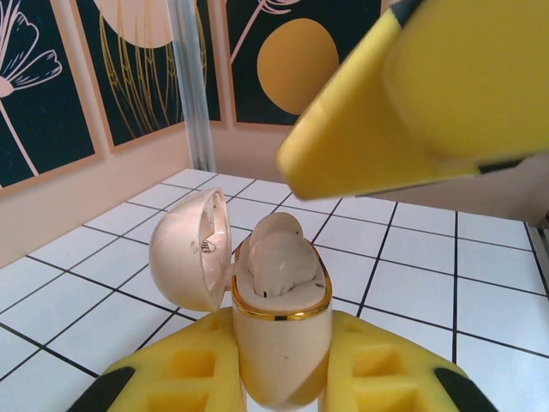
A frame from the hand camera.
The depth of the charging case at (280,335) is 64 millimeters.
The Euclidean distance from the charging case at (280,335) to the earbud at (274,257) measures 15 millimeters.
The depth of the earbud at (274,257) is 71 millimeters.
